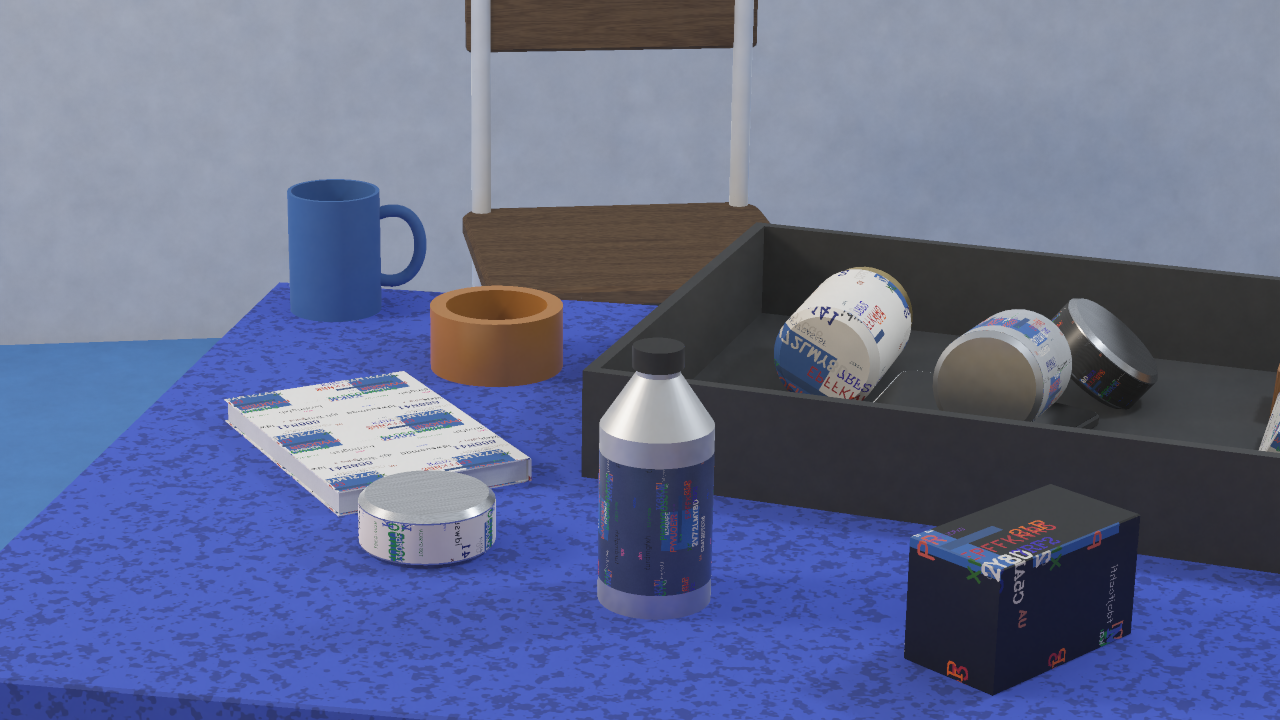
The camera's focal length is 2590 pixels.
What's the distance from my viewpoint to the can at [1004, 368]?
5.6 feet
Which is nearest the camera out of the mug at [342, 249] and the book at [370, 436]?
The book
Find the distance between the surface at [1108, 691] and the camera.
4.7 feet
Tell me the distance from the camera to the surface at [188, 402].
6.1 feet
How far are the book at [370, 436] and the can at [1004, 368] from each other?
1.4 feet
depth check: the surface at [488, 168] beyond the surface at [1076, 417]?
Yes
